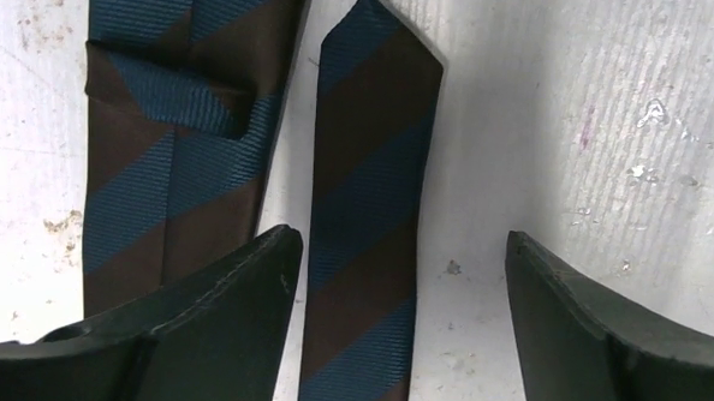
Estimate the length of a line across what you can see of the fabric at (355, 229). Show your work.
Actual span ≈ 3.2 cm
Edge pixels: (311, 226), (415, 234)
Span in pixels = √((415 - 311)² + (234 - 226)²) = 104 px
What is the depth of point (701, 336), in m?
0.077
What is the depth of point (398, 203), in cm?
15.0
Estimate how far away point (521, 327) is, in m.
0.125
